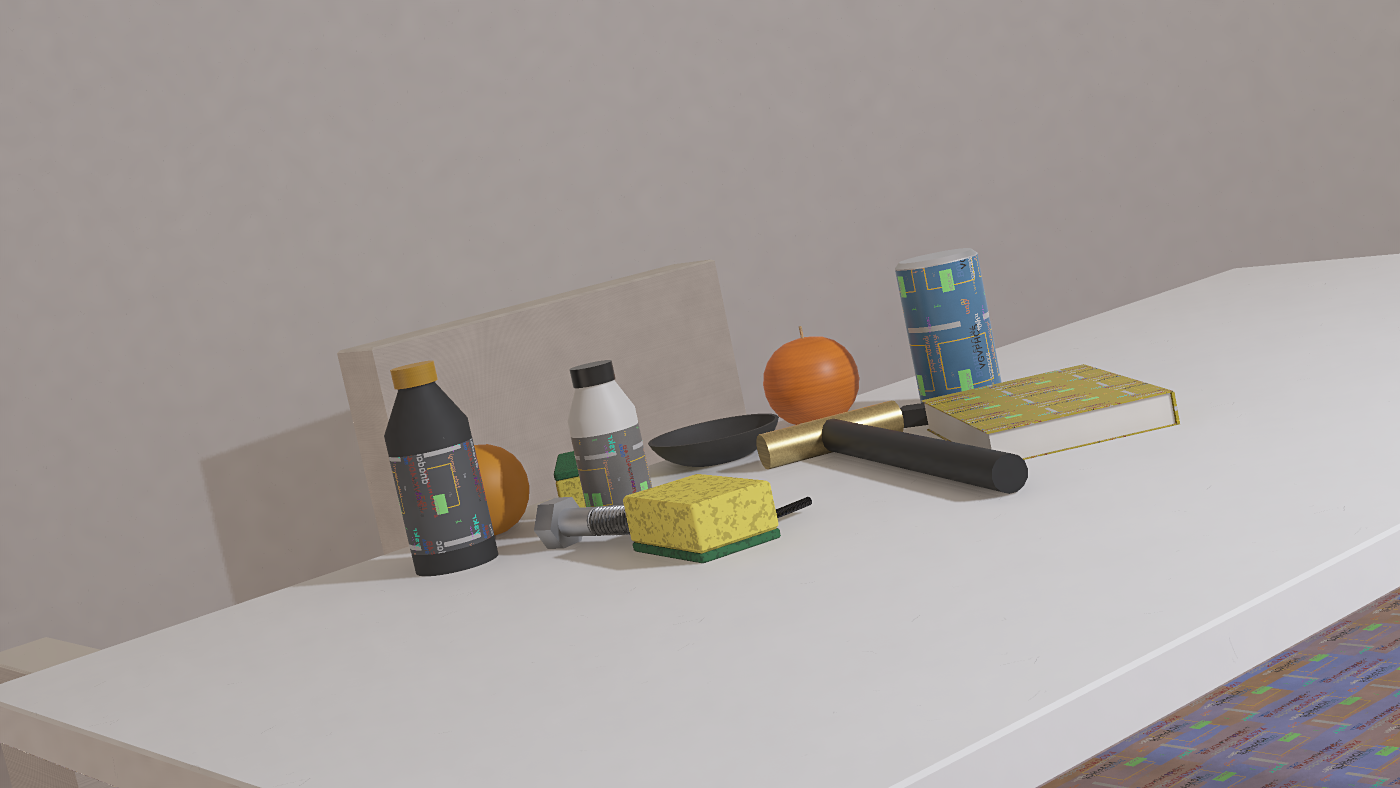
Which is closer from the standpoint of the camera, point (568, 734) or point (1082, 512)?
point (568, 734)

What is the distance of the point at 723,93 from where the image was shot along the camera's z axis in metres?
4.213

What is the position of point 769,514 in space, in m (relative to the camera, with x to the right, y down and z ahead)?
(0.043, 0.074, 1.171)

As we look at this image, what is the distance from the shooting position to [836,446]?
1394 millimetres

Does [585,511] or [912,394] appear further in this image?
[912,394]

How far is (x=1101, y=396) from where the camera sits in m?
1.297

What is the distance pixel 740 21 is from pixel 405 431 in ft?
10.094

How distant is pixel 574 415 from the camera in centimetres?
130.4

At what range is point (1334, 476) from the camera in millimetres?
1039

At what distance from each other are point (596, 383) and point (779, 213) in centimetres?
300.5

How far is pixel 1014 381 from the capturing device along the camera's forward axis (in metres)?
1.437

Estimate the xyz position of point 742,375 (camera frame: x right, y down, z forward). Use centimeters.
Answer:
(9.5, -4.2, 427.1)

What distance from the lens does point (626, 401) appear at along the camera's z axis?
4.293 ft

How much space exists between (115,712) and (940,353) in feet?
2.268

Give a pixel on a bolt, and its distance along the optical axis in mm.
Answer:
[576,522], 1269 mm

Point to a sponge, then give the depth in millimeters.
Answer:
(702,517), 1147 millimeters

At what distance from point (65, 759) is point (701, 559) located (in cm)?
38.6

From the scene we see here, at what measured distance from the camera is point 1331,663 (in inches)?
123.39

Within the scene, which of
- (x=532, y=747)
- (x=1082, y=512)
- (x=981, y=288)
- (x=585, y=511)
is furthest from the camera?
(x=981, y=288)
